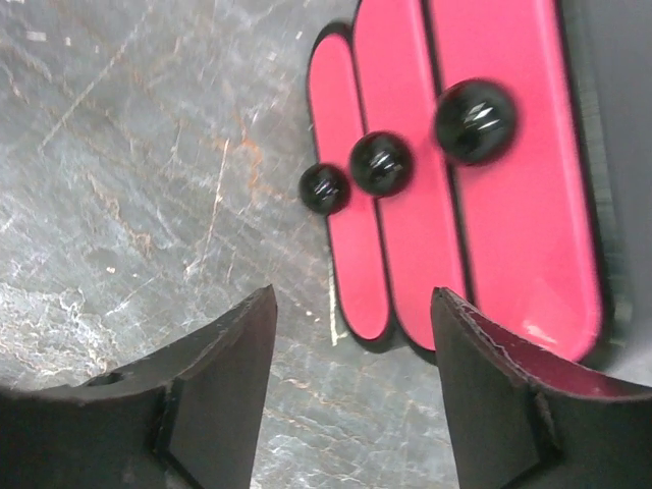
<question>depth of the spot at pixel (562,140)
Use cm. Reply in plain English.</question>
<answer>From where the picture was taken, the spot at pixel (562,140) is about 13.6 cm away.</answer>
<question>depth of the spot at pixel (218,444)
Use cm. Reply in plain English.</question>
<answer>From where the picture was taken, the spot at pixel (218,444) is about 8.9 cm away.</answer>
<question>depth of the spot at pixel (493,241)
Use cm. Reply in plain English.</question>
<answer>From where the picture was taken, the spot at pixel (493,241) is about 16.5 cm away.</answer>
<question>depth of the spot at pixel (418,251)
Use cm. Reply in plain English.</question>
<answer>From where the picture was taken, the spot at pixel (418,251) is about 20.6 cm away.</answer>
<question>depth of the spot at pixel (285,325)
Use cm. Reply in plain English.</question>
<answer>From where the picture was taken, the spot at pixel (285,325) is about 27.3 cm away.</answer>
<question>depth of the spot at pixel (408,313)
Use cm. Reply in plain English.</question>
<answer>From where the picture was taken, the spot at pixel (408,313) is about 21.8 cm away.</answer>
